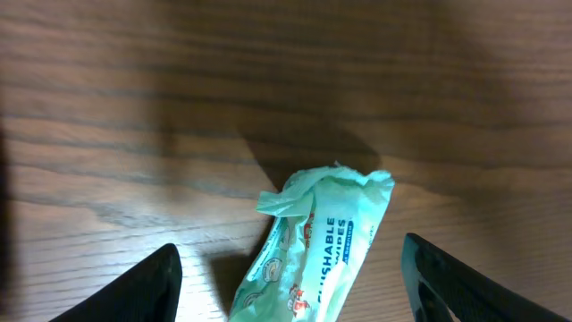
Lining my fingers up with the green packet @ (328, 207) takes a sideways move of 0.018 m right.
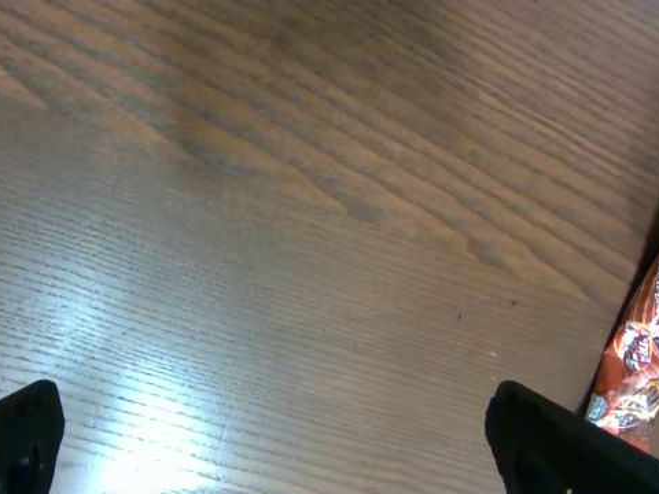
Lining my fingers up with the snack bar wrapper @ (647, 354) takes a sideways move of 0.243 m right.
